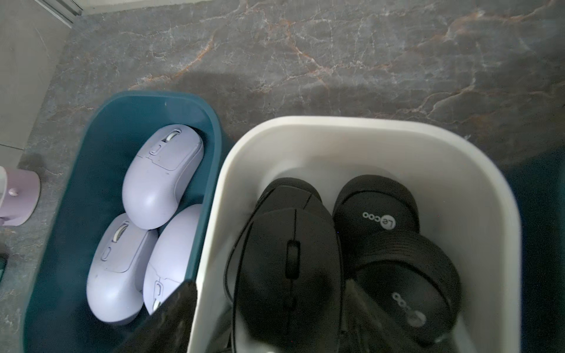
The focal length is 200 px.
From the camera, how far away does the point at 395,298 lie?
10.4cm

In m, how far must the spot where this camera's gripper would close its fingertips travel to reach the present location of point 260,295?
0.017

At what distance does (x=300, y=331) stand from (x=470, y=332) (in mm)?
86

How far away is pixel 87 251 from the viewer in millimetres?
212

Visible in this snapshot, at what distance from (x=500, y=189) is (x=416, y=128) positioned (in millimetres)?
45

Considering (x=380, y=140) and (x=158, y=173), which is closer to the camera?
(x=380, y=140)

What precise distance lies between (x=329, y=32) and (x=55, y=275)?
1.168 feet

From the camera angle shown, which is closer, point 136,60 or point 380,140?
point 380,140

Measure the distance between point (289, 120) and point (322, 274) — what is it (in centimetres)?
9.0

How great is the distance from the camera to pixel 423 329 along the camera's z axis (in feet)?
0.333

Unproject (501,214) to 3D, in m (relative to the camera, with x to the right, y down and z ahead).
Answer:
(0.108, 0.016, 0.093)

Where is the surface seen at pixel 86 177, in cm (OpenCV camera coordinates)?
(-18.9, 0.1, 20.3)

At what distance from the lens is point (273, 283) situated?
0.109 metres

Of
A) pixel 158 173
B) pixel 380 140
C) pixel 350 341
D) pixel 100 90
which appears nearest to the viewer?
pixel 350 341

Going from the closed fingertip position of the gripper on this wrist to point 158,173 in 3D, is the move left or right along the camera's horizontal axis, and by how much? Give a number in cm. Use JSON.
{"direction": "left", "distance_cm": 10.8}

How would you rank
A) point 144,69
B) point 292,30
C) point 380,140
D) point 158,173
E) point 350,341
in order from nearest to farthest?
point 350,341 < point 380,140 < point 158,173 < point 292,30 < point 144,69

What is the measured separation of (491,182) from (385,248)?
57 mm

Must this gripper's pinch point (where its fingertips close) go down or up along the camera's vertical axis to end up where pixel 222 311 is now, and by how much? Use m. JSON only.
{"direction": "down", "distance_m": 0.048}

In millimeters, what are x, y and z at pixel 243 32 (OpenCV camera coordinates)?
(-35, -165, 243)

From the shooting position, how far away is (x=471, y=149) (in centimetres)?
10.0

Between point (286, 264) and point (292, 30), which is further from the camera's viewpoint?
point (292, 30)

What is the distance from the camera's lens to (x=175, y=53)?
27.4 centimetres

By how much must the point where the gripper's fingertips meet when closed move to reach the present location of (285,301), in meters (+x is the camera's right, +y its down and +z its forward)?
(0.006, 0.011, 0.010)

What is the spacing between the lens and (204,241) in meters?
0.137

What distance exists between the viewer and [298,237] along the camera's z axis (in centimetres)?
11.7

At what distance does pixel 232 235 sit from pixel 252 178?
0.144ft

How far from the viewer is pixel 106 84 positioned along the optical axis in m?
0.309
